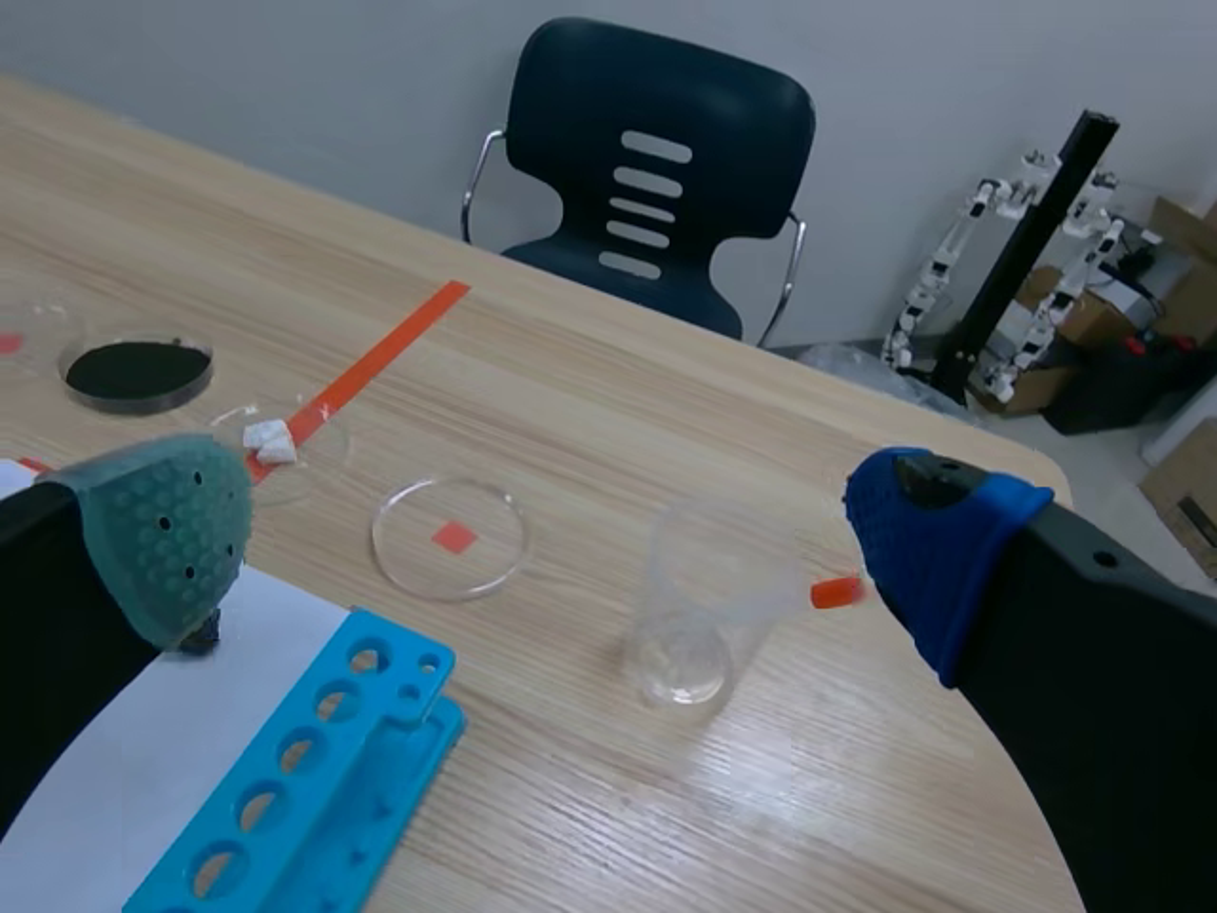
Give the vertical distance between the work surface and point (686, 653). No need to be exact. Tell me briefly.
Point (686, 653) is 57mm above the work surface.

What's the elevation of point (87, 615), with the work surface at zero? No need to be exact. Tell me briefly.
Measured up from the work surface, point (87, 615) is at 274mm.

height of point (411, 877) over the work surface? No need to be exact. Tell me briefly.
Point (411, 877) is 0mm above the work surface.

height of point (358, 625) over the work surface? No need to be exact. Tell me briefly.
Relative to the work surface, the height of point (358, 625) is 72mm.

